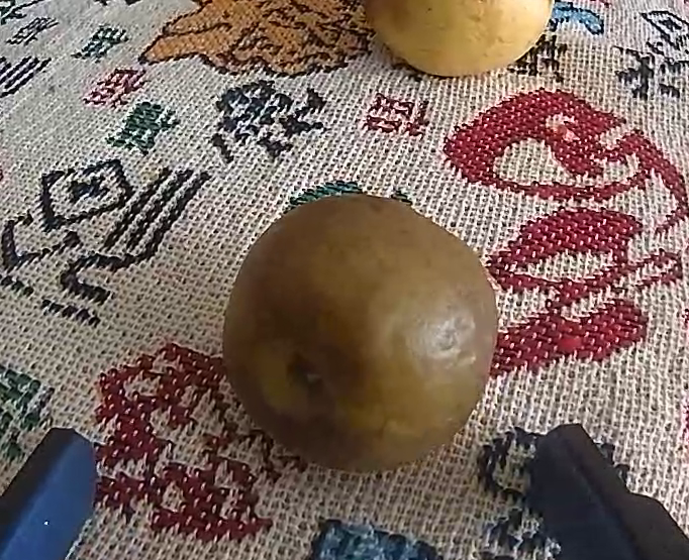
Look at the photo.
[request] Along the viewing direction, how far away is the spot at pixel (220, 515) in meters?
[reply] ~0.112 m.
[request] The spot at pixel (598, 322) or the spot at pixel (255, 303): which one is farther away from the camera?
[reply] The spot at pixel (598, 322).
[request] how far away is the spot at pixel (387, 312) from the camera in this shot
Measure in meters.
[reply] ~0.094 m.
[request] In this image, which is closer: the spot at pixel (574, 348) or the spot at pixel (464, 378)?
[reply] The spot at pixel (464, 378).
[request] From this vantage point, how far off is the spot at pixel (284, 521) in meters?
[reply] ~0.112 m.
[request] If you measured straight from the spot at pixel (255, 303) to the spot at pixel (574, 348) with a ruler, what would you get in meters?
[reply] ~0.077 m.
